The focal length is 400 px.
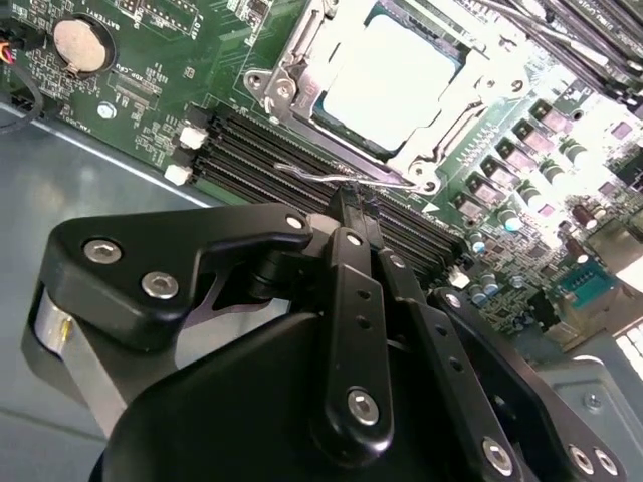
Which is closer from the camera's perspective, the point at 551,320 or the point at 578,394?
the point at 578,394

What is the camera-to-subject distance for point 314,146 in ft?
0.60

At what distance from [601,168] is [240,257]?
17.7 cm

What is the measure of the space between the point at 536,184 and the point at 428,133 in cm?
6.3

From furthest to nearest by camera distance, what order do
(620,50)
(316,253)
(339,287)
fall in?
(620,50) → (316,253) → (339,287)

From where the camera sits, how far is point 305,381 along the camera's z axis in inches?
2.81

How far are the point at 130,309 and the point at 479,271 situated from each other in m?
0.20

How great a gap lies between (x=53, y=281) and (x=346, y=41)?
0.13 meters

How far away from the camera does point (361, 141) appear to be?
0.582 feet

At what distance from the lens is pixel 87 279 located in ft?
0.22

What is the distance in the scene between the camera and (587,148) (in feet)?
0.58

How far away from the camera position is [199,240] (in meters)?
0.09

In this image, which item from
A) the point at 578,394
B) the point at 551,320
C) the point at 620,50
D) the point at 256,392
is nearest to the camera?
the point at 256,392

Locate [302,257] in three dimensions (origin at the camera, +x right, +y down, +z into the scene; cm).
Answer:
(-0.5, 0.5, 10.9)

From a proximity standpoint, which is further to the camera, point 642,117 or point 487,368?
point 642,117

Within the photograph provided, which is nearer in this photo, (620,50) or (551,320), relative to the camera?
(620,50)

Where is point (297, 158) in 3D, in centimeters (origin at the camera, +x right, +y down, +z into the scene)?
(-1.0, -3.7, 18.5)

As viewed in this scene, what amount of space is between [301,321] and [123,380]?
0.116 ft

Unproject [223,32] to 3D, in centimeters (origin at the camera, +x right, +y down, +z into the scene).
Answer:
(-3.8, -8.2, 15.7)

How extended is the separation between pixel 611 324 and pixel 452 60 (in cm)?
15.7

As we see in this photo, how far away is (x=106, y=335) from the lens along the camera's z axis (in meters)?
0.07

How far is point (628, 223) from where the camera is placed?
19.9 centimetres

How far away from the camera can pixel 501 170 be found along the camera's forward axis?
17.9cm
